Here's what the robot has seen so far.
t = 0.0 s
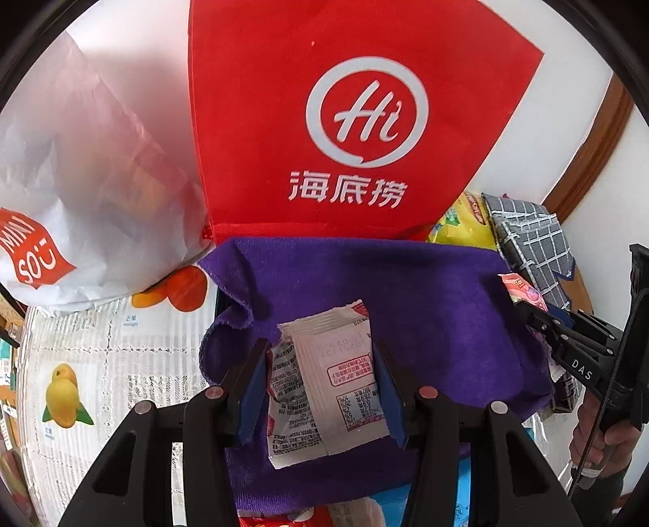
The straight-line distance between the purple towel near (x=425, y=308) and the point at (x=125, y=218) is 27.6 centimeters.
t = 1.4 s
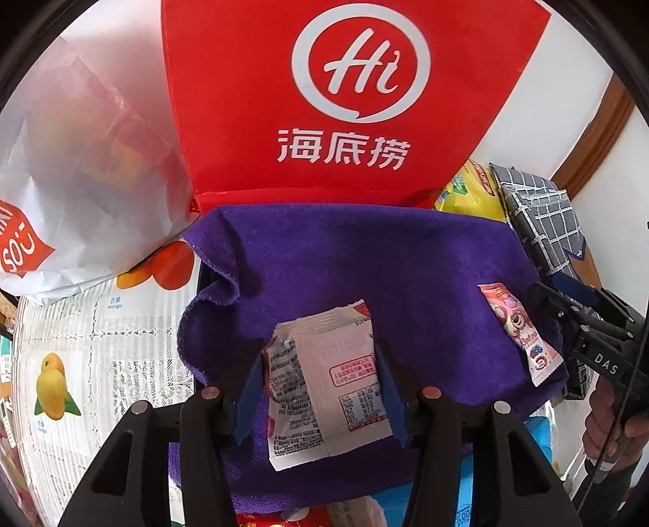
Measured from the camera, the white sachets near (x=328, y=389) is 10.6 centimeters away.
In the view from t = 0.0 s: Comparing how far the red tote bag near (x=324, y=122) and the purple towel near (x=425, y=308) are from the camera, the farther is the purple towel.
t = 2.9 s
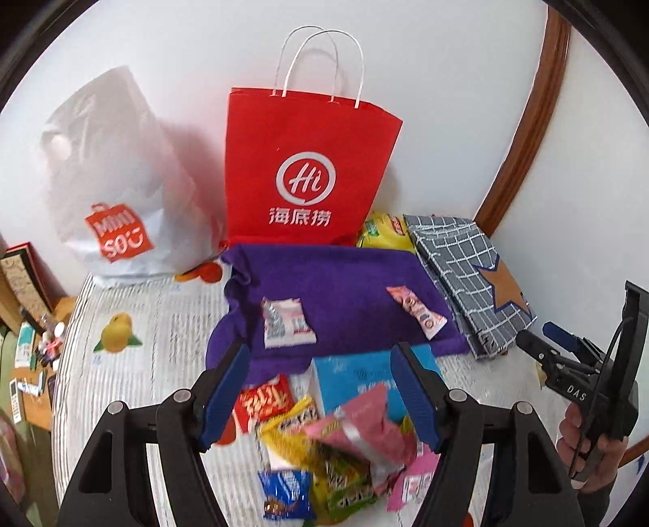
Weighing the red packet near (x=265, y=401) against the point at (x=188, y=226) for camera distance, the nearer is the red packet near (x=265, y=401).
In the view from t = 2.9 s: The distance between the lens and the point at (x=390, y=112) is 36.9 centimeters.
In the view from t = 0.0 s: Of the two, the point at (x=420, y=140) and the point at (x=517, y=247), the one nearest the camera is the point at (x=420, y=140).
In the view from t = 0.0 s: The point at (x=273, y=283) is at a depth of 22.1 centimeters.
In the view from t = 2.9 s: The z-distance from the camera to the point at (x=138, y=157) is 19.2 centimeters.
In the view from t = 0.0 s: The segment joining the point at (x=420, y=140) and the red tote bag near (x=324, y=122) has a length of 7.1 centimeters.
